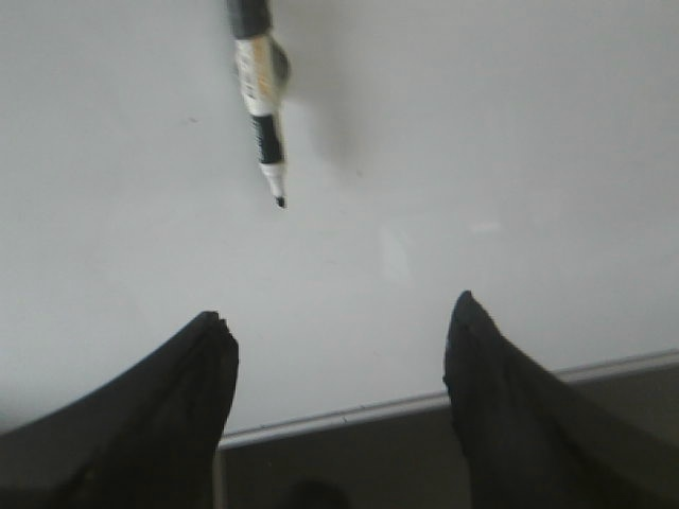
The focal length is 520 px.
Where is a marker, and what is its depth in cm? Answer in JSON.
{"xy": [250, 18], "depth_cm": 25.0}
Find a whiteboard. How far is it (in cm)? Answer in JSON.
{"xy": [484, 147], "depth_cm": 31.7}
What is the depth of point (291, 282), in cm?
36.2
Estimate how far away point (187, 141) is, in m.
0.304
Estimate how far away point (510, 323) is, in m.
0.398
